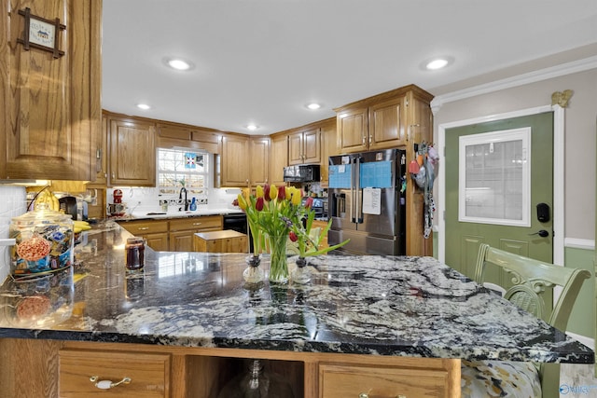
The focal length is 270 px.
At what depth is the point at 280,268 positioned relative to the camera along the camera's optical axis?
1.10m

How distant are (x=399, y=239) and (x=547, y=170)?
4.58ft

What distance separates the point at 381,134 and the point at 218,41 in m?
1.88

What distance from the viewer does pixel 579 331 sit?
2.19 meters

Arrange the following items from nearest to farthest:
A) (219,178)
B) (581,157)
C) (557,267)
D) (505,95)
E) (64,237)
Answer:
(557,267)
(64,237)
(581,157)
(505,95)
(219,178)

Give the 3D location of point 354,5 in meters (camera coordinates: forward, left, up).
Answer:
(1.55, -0.33, 1.13)

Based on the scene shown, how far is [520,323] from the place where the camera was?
76 centimetres

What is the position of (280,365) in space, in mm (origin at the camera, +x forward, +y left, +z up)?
(1041, 71, -655)

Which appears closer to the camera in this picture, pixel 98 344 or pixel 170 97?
pixel 98 344

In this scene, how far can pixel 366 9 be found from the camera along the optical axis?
1.59m

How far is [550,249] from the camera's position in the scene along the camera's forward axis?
91.7 inches

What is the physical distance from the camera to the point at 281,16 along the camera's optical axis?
1.66m

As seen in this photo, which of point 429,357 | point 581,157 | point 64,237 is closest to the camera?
point 429,357

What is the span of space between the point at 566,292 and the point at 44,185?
2594mm

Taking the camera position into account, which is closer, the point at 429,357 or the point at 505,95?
the point at 429,357

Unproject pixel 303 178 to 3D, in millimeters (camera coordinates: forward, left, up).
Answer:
(4160, -80, 322)

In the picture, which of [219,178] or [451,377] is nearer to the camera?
[451,377]

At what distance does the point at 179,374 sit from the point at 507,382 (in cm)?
102

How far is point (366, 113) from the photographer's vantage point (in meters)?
3.11

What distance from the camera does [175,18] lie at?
168cm

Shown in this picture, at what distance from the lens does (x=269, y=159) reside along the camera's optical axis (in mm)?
5078

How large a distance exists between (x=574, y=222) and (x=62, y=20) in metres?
3.55

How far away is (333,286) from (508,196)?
2476 millimetres
